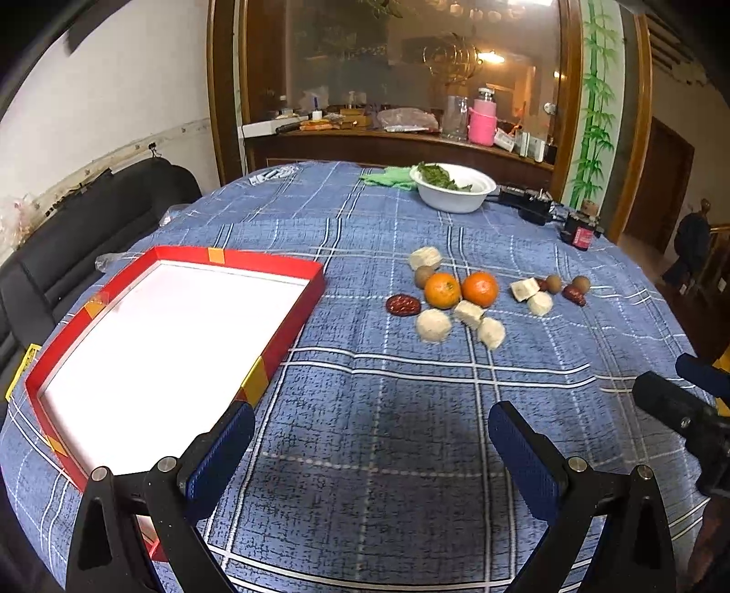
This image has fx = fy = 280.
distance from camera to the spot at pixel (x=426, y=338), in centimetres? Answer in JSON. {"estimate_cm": 21}
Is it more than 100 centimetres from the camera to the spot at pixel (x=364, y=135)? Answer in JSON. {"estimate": false}
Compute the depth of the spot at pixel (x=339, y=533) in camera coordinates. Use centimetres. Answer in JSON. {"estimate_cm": 12}
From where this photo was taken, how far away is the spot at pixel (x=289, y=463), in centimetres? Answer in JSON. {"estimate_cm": 15}
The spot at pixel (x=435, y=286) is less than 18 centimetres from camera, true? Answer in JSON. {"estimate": false}
